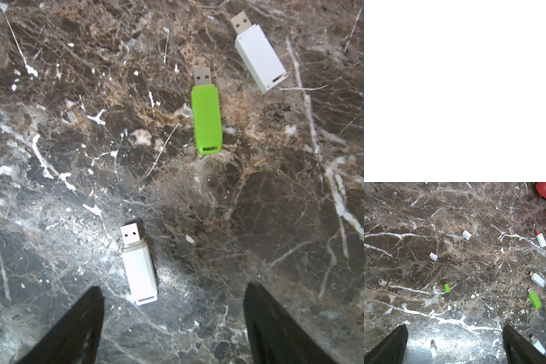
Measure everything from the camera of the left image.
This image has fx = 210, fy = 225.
the green drive @ (x=206, y=117) in-plane TCP correction (mm; count right and down as positive): (+20, -59)
pre-approach TCP alignment for the white drive @ (x=257, y=53) (mm; positive means right and down): (+56, -96)
fingers to the white drive @ (x=257, y=53) forward along the approach axis (mm): 102
forward distance from fingertips along the gripper's axis to the green drive @ (x=206, y=117) (mm): 82
